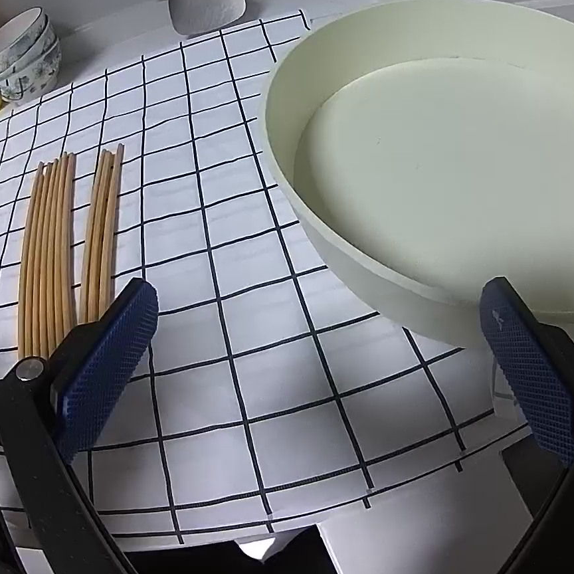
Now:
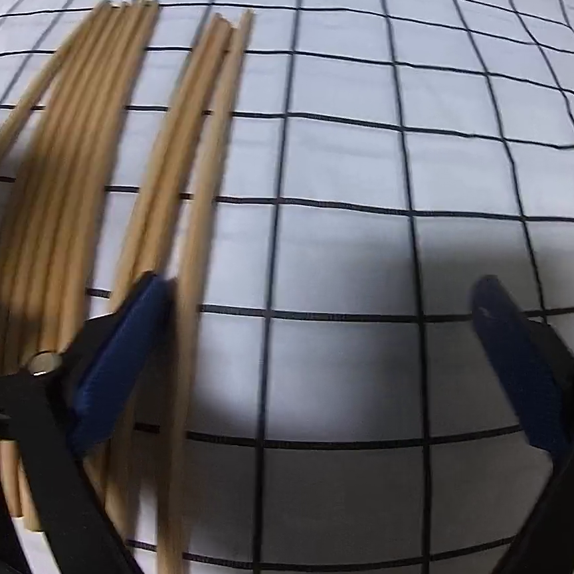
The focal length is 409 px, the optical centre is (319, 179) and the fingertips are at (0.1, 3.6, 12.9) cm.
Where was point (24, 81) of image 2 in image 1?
[19, 216]
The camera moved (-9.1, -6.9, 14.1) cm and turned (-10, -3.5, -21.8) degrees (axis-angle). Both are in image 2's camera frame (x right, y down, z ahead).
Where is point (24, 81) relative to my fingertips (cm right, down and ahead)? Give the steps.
Same point in image 1: (19, 216)
Lens distortion: too large to triangulate
Depth: about 15.9 cm
Right of the camera: about -14.6 cm
Down from the camera: about -4.9 cm
From the fingertips = (right, down, depth) - fingertips = (-14.6, -4.9, 15.9) - (0.1, 3.6, 12.9) = (-14.7, -8.5, 3.0) cm
Between the fingers? no
